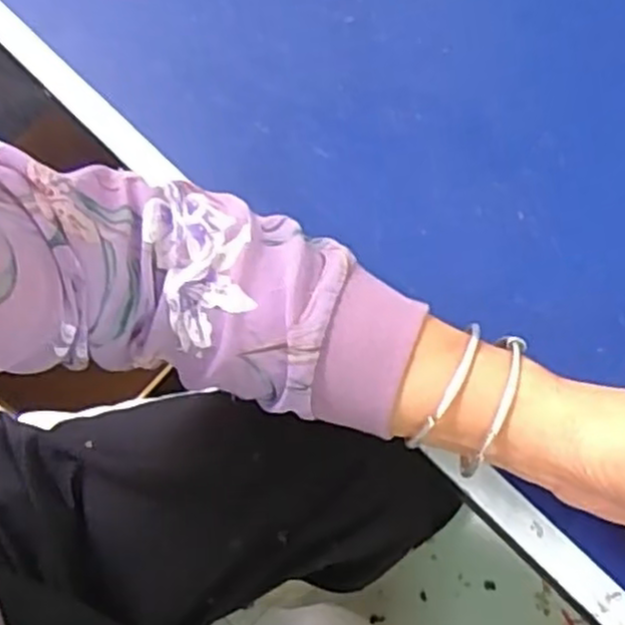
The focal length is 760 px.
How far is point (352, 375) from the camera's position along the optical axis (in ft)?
1.10

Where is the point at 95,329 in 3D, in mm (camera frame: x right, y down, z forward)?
(-99, 8, 351)

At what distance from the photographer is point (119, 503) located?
0.46m

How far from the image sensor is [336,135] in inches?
18.18

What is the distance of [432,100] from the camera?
1.538 ft

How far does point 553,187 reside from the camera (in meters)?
0.44

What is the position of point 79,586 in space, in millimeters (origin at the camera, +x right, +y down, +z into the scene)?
(-142, 169, 462)

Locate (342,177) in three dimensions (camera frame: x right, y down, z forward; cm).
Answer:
(1.8, -7.9, 44.8)

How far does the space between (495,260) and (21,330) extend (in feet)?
0.82

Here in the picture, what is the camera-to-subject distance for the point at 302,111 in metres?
0.47

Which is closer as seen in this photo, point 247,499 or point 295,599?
point 247,499

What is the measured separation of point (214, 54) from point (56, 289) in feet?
0.75

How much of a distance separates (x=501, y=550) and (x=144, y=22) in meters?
0.68

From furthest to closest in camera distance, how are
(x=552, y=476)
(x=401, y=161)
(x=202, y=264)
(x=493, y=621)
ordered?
(x=493, y=621) → (x=401, y=161) → (x=202, y=264) → (x=552, y=476)

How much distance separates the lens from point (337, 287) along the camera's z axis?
0.35m

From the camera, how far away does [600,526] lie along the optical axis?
35.6 centimetres

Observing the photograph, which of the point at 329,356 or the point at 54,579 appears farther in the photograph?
the point at 54,579

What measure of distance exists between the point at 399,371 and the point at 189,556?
0.21 meters

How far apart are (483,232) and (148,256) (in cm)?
19.0

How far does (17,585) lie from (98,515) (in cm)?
5.8

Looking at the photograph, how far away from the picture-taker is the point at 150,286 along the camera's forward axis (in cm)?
35.5

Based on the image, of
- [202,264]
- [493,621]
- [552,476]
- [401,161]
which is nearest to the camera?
[552,476]

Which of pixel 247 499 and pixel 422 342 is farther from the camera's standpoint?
pixel 247 499
